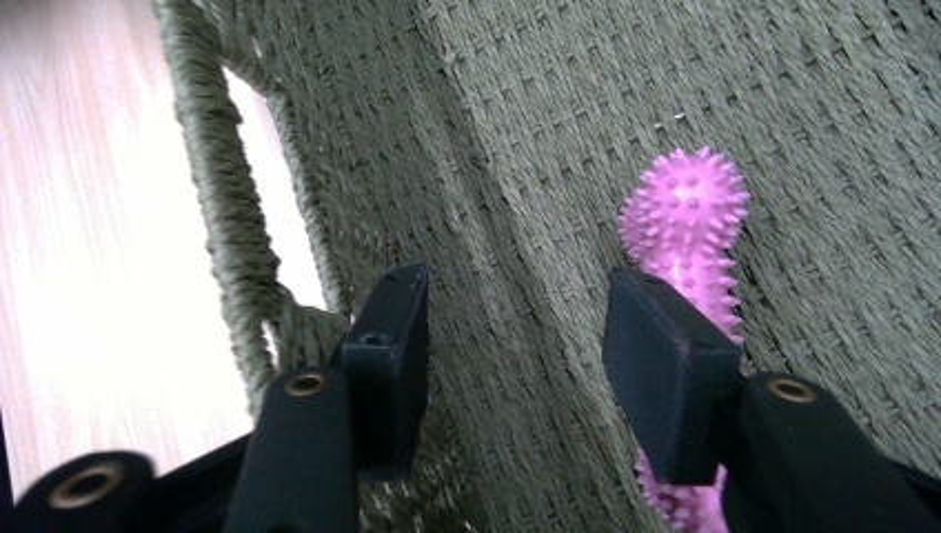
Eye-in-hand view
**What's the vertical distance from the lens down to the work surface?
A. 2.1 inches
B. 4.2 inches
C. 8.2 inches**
C

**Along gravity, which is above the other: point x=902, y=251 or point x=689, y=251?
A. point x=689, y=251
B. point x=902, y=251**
A

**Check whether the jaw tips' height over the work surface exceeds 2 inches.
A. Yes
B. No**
A

